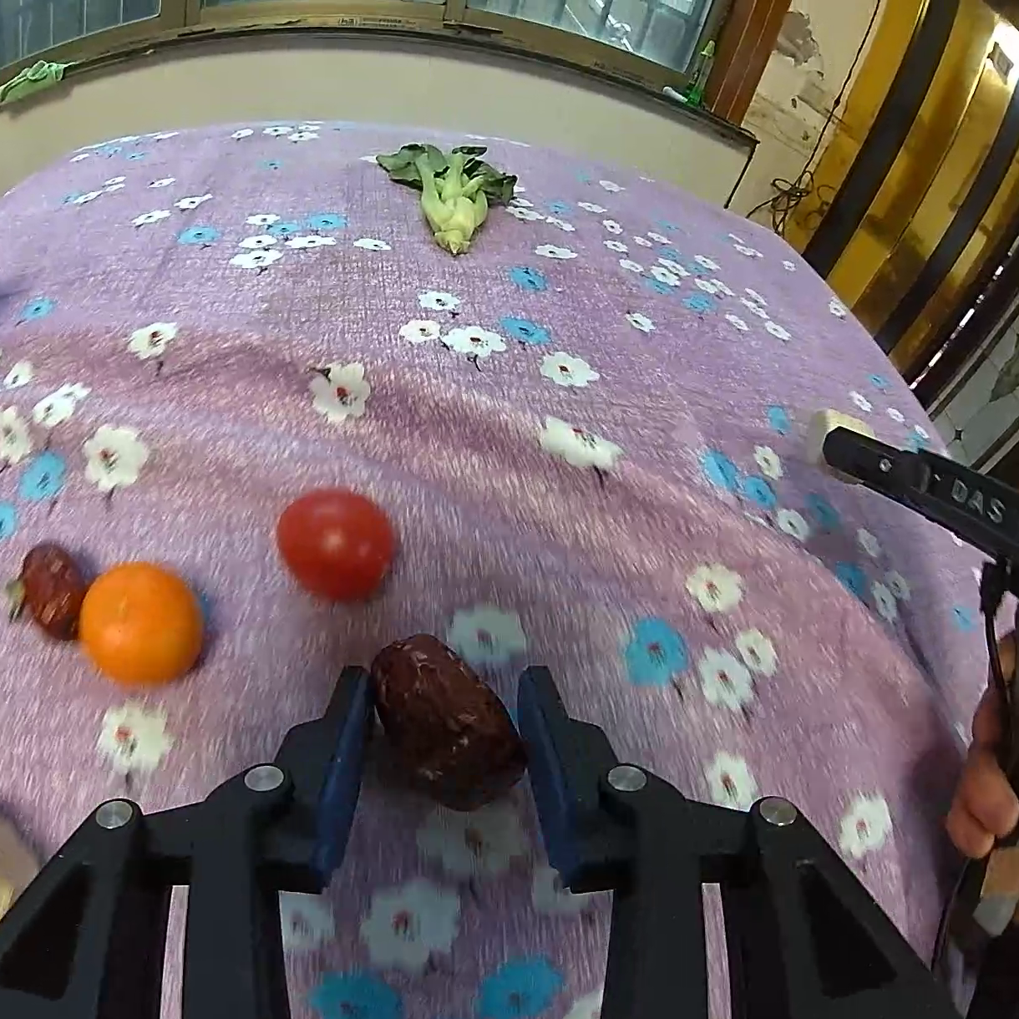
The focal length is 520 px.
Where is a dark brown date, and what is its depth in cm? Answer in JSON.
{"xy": [453, 737], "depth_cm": 10.2}
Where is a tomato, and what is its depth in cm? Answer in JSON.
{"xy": [337, 540], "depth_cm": 12.6}
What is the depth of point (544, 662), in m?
0.14
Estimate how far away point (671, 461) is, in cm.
19.8
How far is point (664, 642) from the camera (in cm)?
15.3
